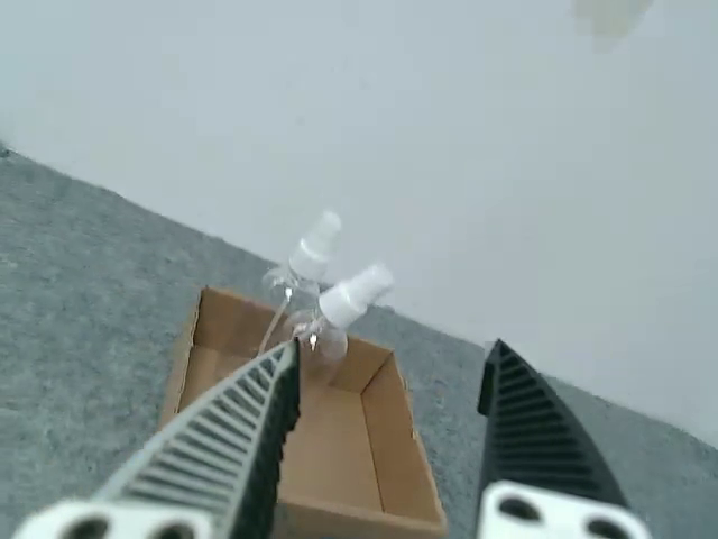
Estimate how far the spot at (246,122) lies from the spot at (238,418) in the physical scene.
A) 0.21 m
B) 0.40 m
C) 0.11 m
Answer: B)
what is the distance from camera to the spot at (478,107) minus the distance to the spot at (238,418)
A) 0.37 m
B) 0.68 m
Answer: A)
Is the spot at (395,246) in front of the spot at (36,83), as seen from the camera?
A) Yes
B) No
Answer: B)
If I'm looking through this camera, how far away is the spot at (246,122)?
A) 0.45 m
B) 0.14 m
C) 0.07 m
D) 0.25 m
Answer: A)
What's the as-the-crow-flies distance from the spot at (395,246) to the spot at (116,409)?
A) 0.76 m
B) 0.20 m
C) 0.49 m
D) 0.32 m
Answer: D)
